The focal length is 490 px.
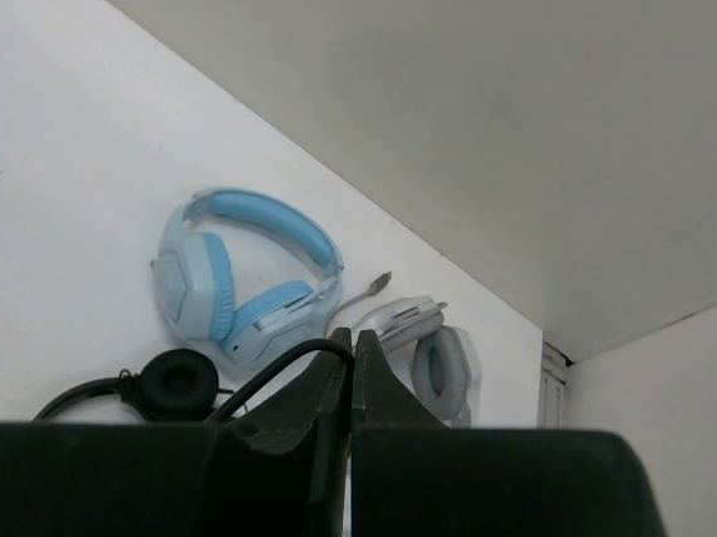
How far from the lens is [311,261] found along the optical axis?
62.8 cm

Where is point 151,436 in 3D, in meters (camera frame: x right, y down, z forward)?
(-0.014, 0.012, 0.033)

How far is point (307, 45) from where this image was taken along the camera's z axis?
2.044ft

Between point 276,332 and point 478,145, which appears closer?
point 276,332

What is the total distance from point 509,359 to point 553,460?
2.528 feet

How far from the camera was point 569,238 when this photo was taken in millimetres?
696

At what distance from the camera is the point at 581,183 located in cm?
63.0

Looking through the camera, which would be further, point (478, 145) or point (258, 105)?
point (258, 105)

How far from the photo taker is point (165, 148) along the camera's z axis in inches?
23.72

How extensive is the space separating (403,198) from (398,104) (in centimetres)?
15.0

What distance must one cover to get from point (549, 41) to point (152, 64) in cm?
50.1

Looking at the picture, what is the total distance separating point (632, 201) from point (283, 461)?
69.6 cm

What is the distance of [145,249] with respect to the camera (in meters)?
0.524

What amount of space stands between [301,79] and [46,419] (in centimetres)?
48.9

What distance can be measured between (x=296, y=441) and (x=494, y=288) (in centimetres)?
77.6

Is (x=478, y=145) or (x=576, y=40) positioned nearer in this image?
(x=576, y=40)

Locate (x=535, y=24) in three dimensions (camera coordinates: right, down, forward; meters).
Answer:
(0.191, -0.264, 0.522)

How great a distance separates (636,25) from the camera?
49.3 centimetres

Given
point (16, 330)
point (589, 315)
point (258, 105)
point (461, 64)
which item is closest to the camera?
point (16, 330)

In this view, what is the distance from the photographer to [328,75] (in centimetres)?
64.2

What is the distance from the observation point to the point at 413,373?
2.063 ft

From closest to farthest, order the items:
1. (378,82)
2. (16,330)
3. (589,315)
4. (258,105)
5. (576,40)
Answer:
(16,330) → (576,40) → (378,82) → (258,105) → (589,315)

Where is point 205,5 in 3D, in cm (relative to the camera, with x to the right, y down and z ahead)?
(-19.5, -33.5, 63.0)
